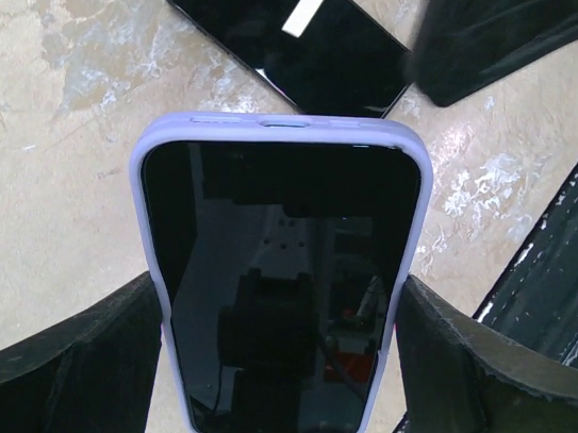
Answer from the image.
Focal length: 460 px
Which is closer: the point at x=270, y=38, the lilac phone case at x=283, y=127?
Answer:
Pretty sure it's the lilac phone case at x=283, y=127.
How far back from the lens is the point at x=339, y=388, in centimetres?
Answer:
Roughly 15.4 cm.
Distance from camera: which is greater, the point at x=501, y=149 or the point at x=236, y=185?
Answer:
The point at x=501, y=149, I'd say.
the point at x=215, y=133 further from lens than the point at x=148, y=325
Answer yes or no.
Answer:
no
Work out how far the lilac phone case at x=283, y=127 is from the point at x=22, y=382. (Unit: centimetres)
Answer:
6.8 cm
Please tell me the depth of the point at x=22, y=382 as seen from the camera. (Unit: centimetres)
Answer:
That's 7.1 cm.
